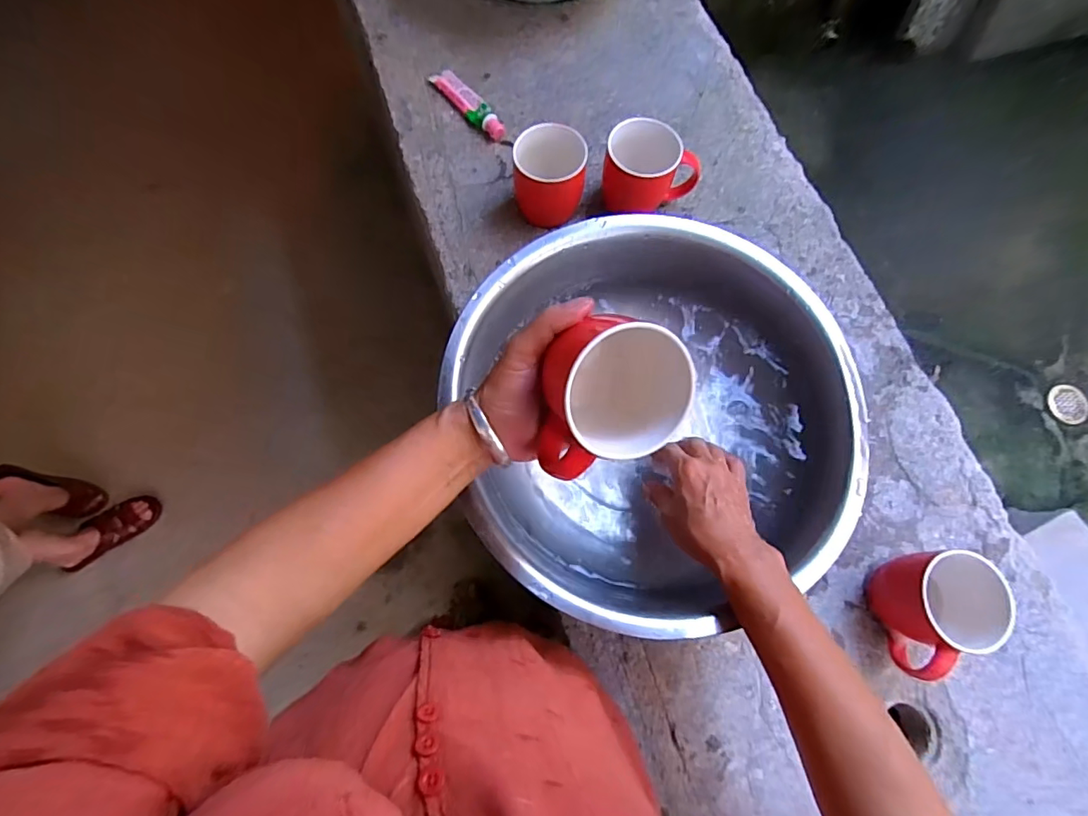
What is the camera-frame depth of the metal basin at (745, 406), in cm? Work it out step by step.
Edges: (438, 406), (864, 406)
Physical span across the view ≈ 39.0 cm
Span in pixels = 864 - 438 = 426 px
Focal length ≈ 530 px
Distance = focal length × physical span / span in pixels = 530 × 39.0 / 426 = 48.5 cm
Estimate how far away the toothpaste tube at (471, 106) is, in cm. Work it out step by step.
Edges: (439, 73), (503, 140)
Physical span across the view ≈ 11.8 cm
Span in pixels = √((503 - 439)² + (140 - 73)²) = 93 px
Distance = focal length × physical span / span in pixels = 530 × 11.8 / 93 = 67.2 cm
